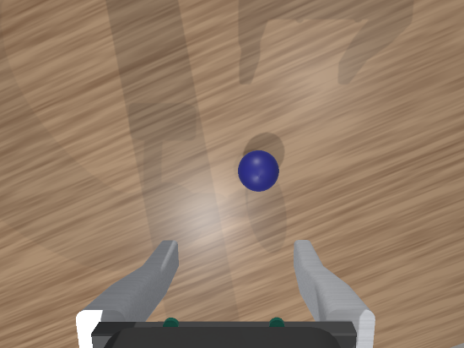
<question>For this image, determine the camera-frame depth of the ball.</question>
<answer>About 26.0 cm from the camera.</answer>
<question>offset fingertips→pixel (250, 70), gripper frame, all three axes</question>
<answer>0.5 cm right, 10.6 cm up and 15.3 cm forward.</answer>
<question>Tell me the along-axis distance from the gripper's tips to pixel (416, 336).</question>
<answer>Roughly 15.0 cm.</answer>
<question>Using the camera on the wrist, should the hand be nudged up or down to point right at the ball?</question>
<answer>Shift up.</answer>
